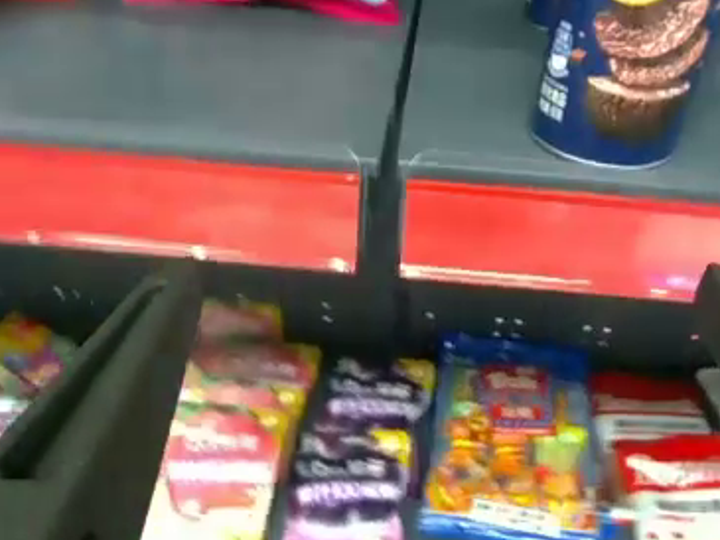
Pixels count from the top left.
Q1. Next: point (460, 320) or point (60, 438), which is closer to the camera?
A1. I'd say point (60, 438).

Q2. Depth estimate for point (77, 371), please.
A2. It's roughly 3.7 inches from the lens.

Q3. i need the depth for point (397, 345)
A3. Depth: 28.5 inches.

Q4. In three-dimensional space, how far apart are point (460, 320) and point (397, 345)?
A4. Around 3.2 inches.

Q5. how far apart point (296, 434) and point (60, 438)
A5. Estimated: 22.1 inches.

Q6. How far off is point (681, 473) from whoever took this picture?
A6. Point (681, 473) sits about 21.8 inches away.

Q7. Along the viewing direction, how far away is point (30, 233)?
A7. 11.2 inches.

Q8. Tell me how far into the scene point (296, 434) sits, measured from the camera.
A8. Maybe 24.8 inches.

